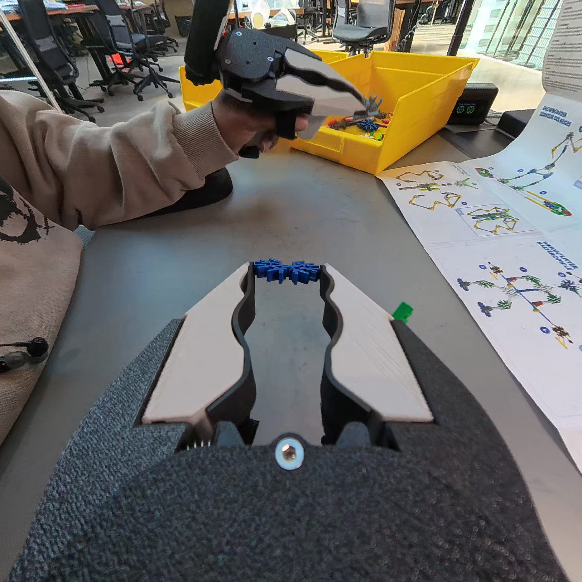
Which is the far one, the spot at pixel column 56, row 88 or the spot at pixel column 471, row 31? Answer in a sentence.

When the spot at pixel column 56, row 88 and the spot at pixel column 471, row 31 are compared by camera distance, the farther is the spot at pixel column 471, row 31.

Please determine how far apart the spot at pixel column 269, row 99 and the spot at pixel column 136, row 217 are. Answer in a sentence.

The real-world distance between the spot at pixel column 269, row 99 and the spot at pixel column 136, row 217 is approximately 23.9 cm.

the depth at the spot at pixel column 40, row 49? Answer in a sentence.

The camera's distance to the spot at pixel column 40, row 49 comes out to 229.6 cm.

I'd like the distance from the camera to the spot at pixel column 269, row 99. Answer in a sentence.

The distance from the camera to the spot at pixel column 269, row 99 is 25.0 cm.

The spot at pixel column 273, row 141 vs the spot at pixel column 315, row 305, which is nearer the lens? Answer in a sentence.

In the comparison between the spot at pixel column 273, row 141 and the spot at pixel column 315, row 305, the closer to the camera is the spot at pixel column 315, row 305.

What is the depth value of the spot at pixel column 136, row 217? Answer in a sentence.

The spot at pixel column 136, row 217 has a depth from the camera of 35.5 cm.

Please give distance of the spot at pixel column 56, row 88 from the spot at pixel column 315, row 305. Answer in a sentence.

The 3D distance between the spot at pixel column 56, row 88 and the spot at pixel column 315, row 305 comes to 402.6 cm.

